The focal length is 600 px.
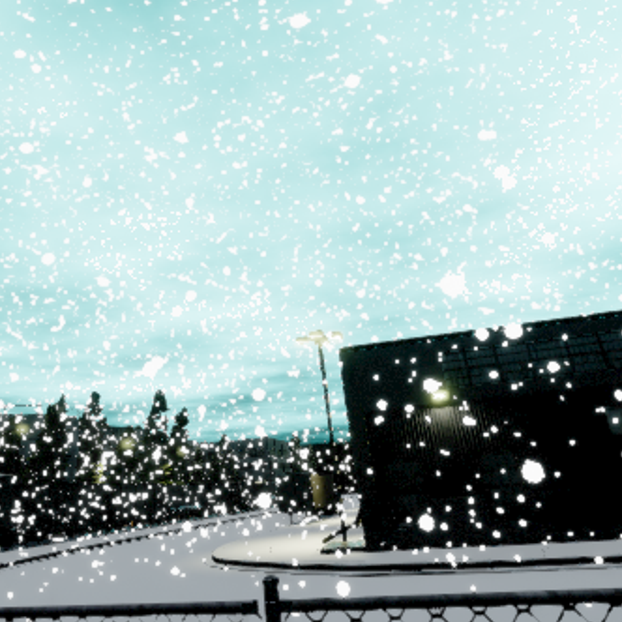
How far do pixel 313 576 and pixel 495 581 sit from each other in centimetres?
613

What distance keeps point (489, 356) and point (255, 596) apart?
44.6ft

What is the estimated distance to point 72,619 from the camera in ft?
53.3

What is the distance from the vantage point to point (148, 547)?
127 feet

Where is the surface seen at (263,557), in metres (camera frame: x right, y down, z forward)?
(-2.19, 9.85, 26.10)

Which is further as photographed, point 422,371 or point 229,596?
point 422,371

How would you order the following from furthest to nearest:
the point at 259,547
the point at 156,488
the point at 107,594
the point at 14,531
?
the point at 156,488 → the point at 14,531 → the point at 259,547 → the point at 107,594

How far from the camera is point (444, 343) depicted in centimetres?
2656

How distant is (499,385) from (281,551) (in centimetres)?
1186

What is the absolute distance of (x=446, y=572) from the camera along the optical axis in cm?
2009

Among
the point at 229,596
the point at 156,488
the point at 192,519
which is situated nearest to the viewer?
the point at 229,596

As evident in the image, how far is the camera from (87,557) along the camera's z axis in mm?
35208

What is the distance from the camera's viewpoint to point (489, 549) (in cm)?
2335

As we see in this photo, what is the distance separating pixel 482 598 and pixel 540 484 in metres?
24.3

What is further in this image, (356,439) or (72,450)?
(72,450)

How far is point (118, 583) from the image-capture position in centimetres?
2302

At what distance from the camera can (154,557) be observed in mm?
32646

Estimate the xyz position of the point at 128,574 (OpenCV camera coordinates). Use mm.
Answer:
(-7790, 10761, 25942)

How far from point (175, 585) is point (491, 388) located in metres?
14.1

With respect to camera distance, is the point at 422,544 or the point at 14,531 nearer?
the point at 422,544

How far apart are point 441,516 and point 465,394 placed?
15.5ft

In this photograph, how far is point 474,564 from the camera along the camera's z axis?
20.3 meters

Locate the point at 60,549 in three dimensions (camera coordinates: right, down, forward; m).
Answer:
(-15.75, 14.60, 37.96)
